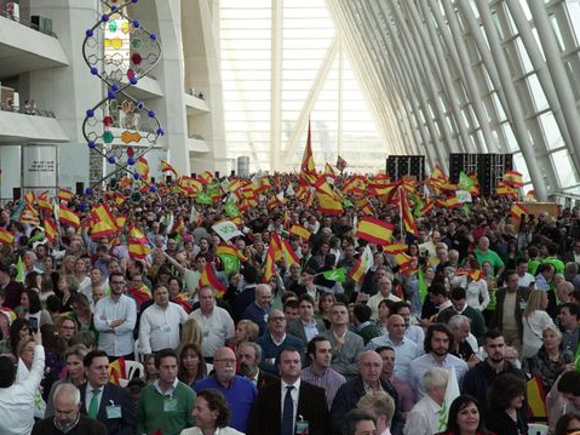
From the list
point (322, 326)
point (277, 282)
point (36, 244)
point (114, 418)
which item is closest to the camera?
point (114, 418)

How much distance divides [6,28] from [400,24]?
16.1 meters

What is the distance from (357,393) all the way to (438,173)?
3037 centimetres

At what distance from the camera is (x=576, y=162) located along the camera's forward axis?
24822 mm

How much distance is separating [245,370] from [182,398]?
742 mm

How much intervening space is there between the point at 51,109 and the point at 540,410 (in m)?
38.7

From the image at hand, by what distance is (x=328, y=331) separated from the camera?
10983mm

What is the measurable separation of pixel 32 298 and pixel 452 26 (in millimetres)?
24781

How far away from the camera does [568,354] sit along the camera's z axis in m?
10.3

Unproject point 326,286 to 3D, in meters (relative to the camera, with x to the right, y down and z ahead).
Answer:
(0.47, 0.91, 15.91)

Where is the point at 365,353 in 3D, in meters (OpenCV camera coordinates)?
(0.51, 0.92, 8.21)

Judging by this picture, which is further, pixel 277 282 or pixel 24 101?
pixel 24 101

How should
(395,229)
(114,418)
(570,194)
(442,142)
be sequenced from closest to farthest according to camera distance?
(114,418) < (395,229) < (570,194) < (442,142)

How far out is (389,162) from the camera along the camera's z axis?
42887 mm

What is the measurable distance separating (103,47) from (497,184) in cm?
1124

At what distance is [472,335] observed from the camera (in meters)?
11.4

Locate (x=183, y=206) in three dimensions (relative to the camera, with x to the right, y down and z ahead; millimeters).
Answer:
(-2993, -306, 33748)

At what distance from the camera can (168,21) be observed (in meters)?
61.4

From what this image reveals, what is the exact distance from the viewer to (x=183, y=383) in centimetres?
833

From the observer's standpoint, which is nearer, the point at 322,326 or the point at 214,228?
the point at 322,326

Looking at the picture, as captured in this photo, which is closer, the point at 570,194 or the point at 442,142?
the point at 570,194

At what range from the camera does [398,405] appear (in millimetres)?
8689

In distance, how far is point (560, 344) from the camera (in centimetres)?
1030
